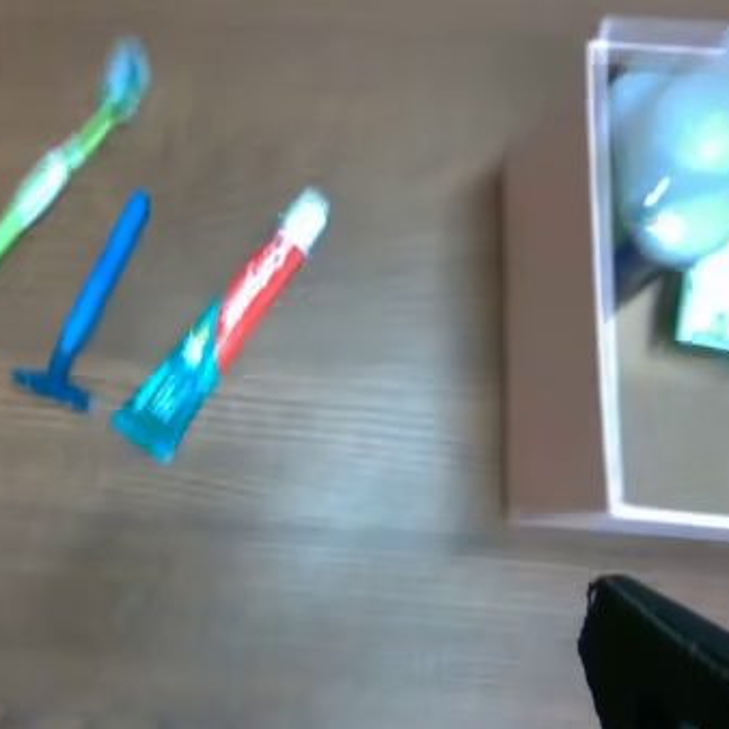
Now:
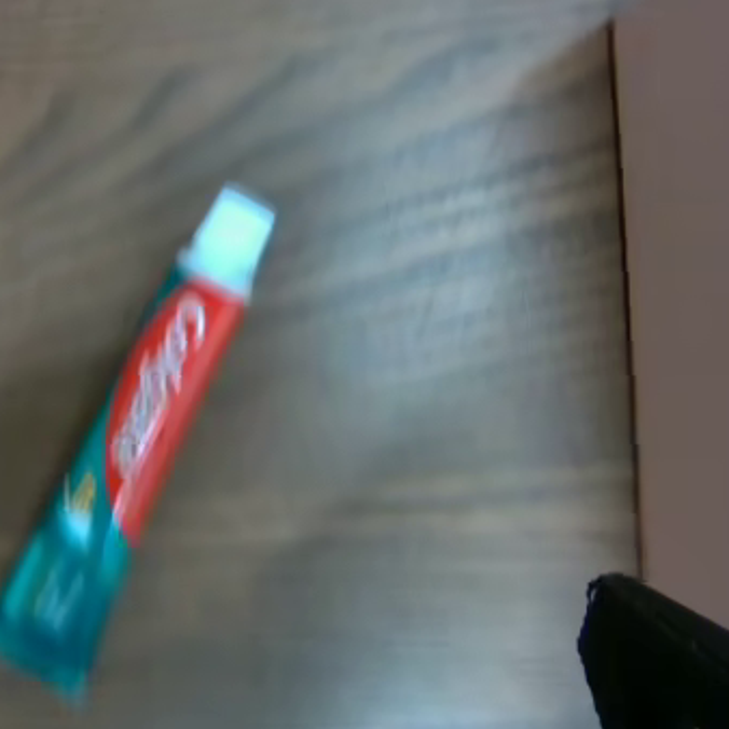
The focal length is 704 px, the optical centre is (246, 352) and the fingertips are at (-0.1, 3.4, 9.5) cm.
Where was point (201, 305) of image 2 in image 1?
[285, 248]
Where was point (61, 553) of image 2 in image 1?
[179, 370]
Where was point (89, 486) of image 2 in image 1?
[205, 333]
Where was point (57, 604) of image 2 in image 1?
[168, 401]
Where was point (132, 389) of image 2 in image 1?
[240, 286]
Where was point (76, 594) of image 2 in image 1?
[183, 394]
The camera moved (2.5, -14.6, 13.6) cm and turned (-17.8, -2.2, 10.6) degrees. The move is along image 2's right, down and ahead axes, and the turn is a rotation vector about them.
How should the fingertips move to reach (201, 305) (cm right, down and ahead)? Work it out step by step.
Same point in image 1: (285, 248)
Lens distortion: small
Without the rotation = (285, 248) rotated by (17.8, 2.2, -10.6) degrees = (274, -3)
Disparity in y = -3 − 305 = -308 px
Pixels from centre = -3 − 352 = -355 px
Depth = (focal length × move down − pixels from centre × move ahead) / disparity = (704 × (-14.6) − (-355) × 13.6) / (-308) = (-10278.4 − (-4828)) / (-308) = -5450.4 / (-308) = 17.7 cm
Right of the camera = (x − centre x) × depth / focal length = (201 − 246) × 17.7 / 704 = -1.1 cm
Down from the camera = (y − centre y) × depth / focal length = (305 − 352) × 17.7 / 704 = -1.2 cm
From the fingertips = (right, down, depth) − fingertips = (-1.1, -1.2, 17.7) − (-0.1, 3.4, 9.5) = (-1.0, -4.6, 8.2) cm
Between the fingers? no
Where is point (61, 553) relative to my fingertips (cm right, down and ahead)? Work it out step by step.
Same point in image 1: (179, 370)
Lens distortion: small
Without the rotation = (179, 370) rotated by (17.8, 2.2, -10.6) degrees = (188, 157)
Disparity in y = 157 − 553 = -396 px
Pixels from centre = 157 − 352 = -195 px
Depth = (focal length × move down − pixels from centre × move ahead) / disparity = (704 × (-14.6) − (-195) × 13.6) / (-396) = (-10278.4 − (-2652)) / (-396) = -7626.4 / (-396) = 19.3 cm
Right of the camera = (x − centre x) × depth / focal length = (61 − 246) × 19.3 / 704 = -5.1 cm
Down from the camera = (y − centre y) × depth / focal length = (553 − 352) × 19.3 / 704 = 5.5 cm
From the fingertips = (right, down, depth) − fingertips = (-5.1, 5.5, 19.3) − (-0.1, 3.4, 9.5) = (-5.0, 2.1, 9.8) cm
Between the fingers? no
